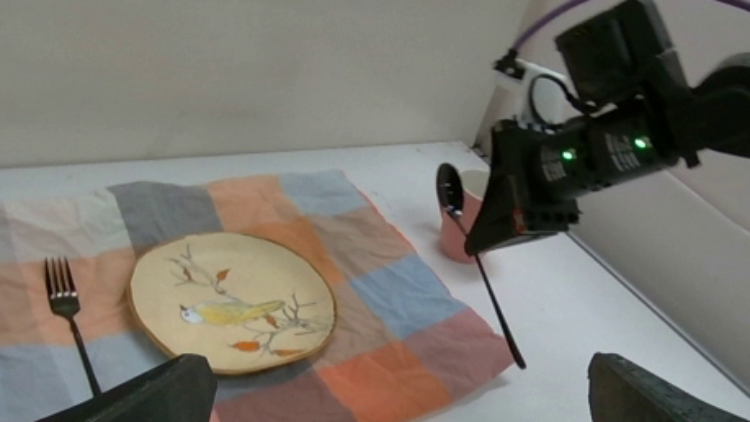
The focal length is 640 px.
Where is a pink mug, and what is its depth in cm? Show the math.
Location: (446, 239)
Edge pixels: (453, 259), (469, 170)
Size in pixels = sqrt((469 - 453)**2 + (259 - 170)**2) = 90 px
Actual size ~ 11.3 cm
Distance = focal length * actual size / size in pixels = 640 * 11.3 / 90 = 80.4 cm
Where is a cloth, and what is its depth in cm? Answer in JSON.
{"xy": [407, 352], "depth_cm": 65.8}
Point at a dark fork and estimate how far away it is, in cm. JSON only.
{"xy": [62, 295], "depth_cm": 56.7}
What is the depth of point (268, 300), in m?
0.651
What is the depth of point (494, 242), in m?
0.563
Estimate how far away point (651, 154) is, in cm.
44.7
